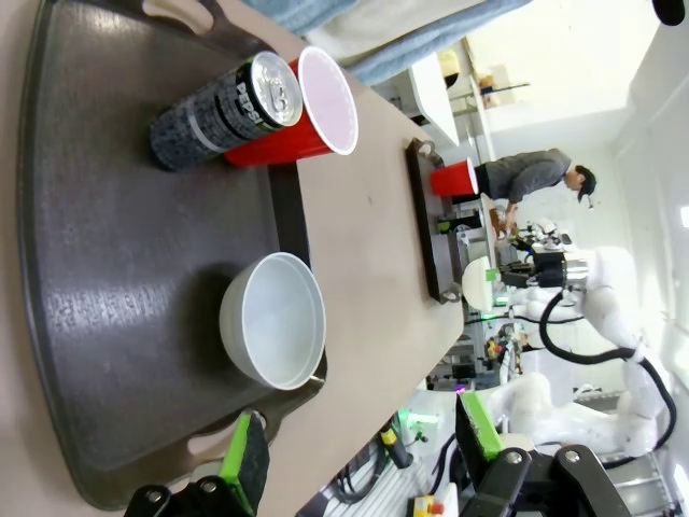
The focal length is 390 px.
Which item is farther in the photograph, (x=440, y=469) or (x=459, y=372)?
(x=459, y=372)

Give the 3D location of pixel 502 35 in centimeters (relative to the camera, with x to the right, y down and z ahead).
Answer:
(169.4, -236.2, 324.3)

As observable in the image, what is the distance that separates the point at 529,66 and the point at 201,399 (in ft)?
13.777

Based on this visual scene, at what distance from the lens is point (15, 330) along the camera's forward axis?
17.0 centimetres

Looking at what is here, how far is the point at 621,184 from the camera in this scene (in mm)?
3279

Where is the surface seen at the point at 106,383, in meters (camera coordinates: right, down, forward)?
(-0.151, 0.077, 0.219)

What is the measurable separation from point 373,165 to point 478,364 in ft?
6.986

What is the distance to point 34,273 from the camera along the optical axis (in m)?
0.184

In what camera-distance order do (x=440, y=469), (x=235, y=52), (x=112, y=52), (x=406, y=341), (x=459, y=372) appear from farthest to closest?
1. (x=459, y=372)
2. (x=440, y=469)
3. (x=406, y=341)
4. (x=235, y=52)
5. (x=112, y=52)

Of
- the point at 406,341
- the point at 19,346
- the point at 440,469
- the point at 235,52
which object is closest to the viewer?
the point at 19,346

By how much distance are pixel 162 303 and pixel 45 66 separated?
0.629 feet

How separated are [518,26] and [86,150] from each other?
4.257m

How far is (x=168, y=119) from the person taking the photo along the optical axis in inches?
9.68

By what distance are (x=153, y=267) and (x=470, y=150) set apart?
378.3 centimetres

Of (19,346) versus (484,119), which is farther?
(484,119)

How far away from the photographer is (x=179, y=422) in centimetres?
26.4

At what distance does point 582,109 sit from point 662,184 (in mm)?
1094

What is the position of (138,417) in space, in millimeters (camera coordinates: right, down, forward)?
(-138, 105, 235)

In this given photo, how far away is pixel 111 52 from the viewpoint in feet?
0.755

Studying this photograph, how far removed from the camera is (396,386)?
1.964 feet

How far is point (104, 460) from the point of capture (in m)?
0.205

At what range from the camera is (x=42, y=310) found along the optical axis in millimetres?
186

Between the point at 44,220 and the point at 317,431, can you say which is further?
the point at 317,431
